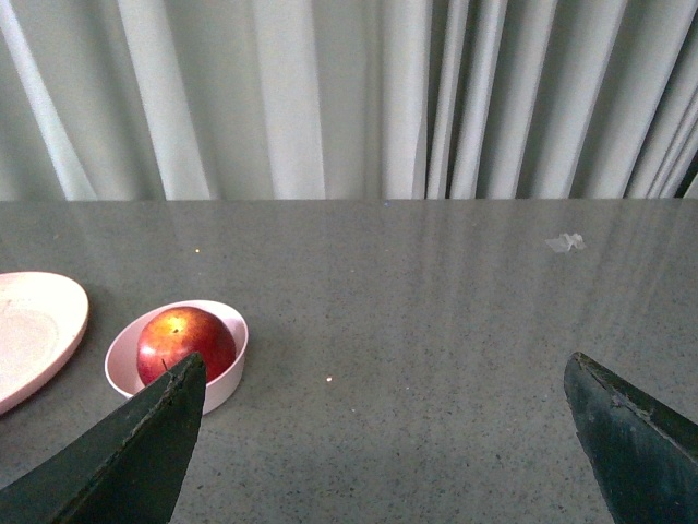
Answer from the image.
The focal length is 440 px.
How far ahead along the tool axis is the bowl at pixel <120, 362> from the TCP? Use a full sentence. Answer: In the pointing direction, the distance still to close between the jaws and the bowl at pixel <120, 362> is 20.7 cm.
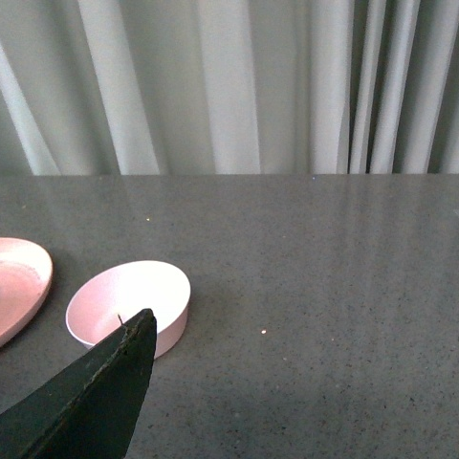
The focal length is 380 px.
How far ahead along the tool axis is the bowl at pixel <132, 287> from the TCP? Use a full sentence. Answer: In the pointing direction, the distance still to close between the jaws and the bowl at pixel <132, 287> is 26.3 cm.
